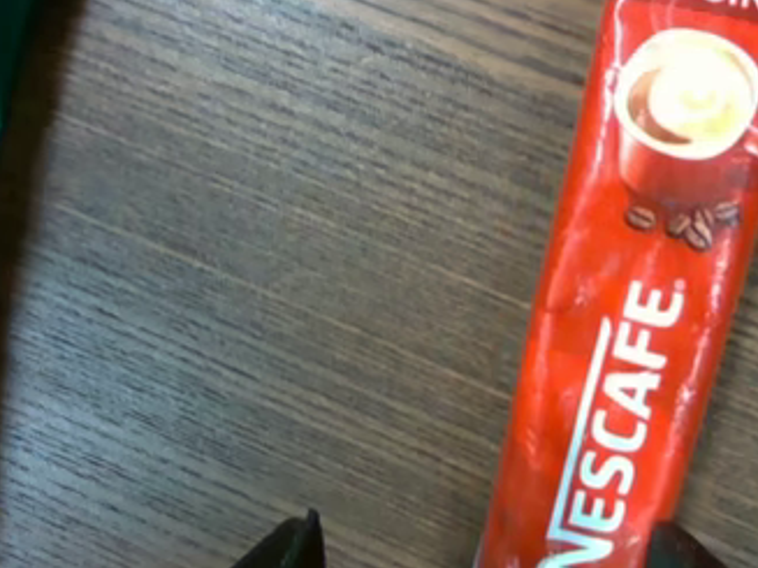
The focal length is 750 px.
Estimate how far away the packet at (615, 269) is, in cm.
9.9
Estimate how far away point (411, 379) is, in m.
0.123
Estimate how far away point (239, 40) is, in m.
0.119
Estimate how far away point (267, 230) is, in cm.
12.3
